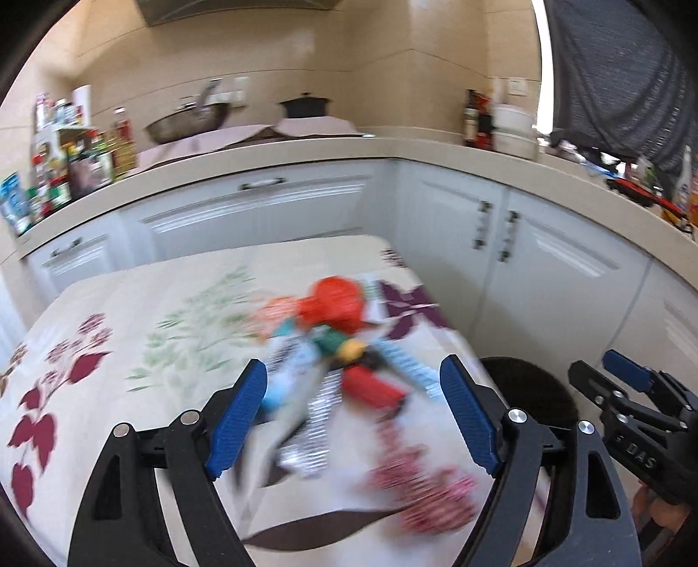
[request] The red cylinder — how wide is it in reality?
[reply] The width of the red cylinder is 2.3 centimeters.
